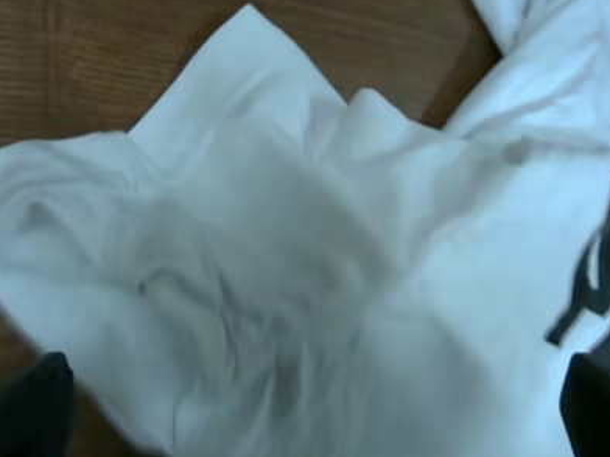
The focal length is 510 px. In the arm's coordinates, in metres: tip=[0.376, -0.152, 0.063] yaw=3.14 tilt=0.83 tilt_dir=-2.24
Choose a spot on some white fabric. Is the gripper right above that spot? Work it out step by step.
White fabric: pixel (288, 260)
Spot straight below the gripper: (187, 341)
Gap right in the picture ≈ 0.033 m
Gap up in the picture ≈ 0.025 m
Picture right, in the arm's axes = (cos(yaw), sin(yaw)) = (cos(3.14), sin(3.14)) = (-1.000, 0.002)
Picture up, in the arm's axes = (-sin(yaw), cos(yaw)) = (-0.002, -1.000)
Move = gap right × picture right + gap up × picture up = 0.033 × (-1.000, 0.002) + 0.025 × (-0.002, -1.000) = (-0.033, -0.025) m
New position = tip + move = (0.376, -0.152) + (-0.033, -0.025) = (0.343, -0.177) m
Length of the move = √((-0.033)² + (-0.025)²) = 0.041 m
Lined up (within 0.02 m)? 0.041 ≥ 0.02, so no
